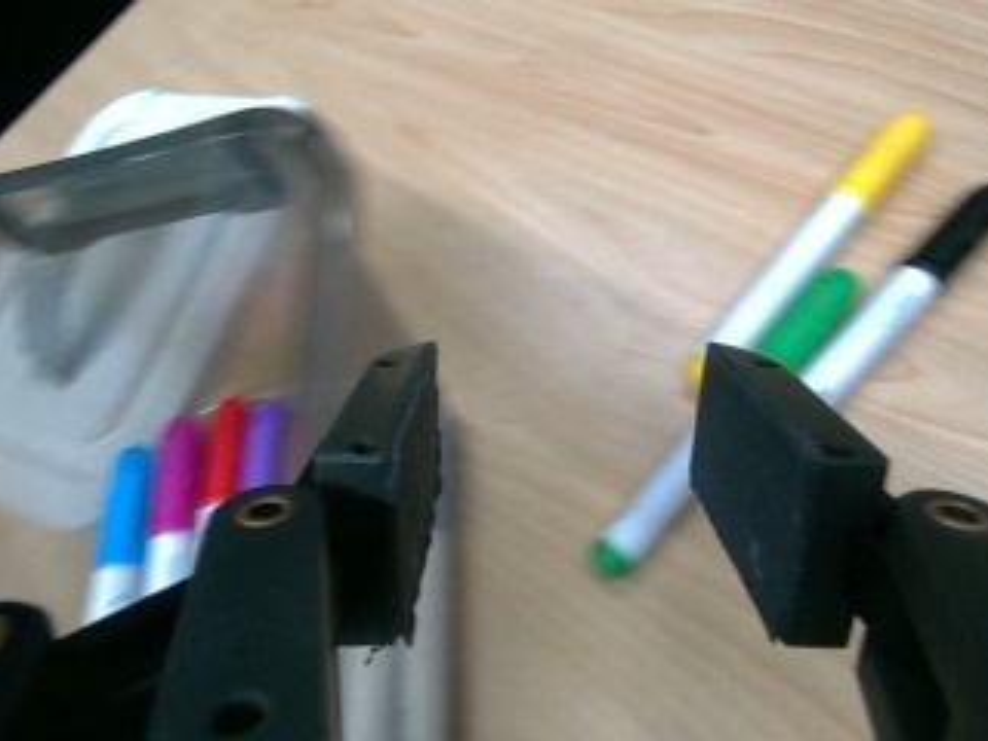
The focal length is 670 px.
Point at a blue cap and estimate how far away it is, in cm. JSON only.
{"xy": [128, 495], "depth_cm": 25.4}
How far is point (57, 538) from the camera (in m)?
0.30
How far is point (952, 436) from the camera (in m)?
0.21
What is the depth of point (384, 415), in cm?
8.2
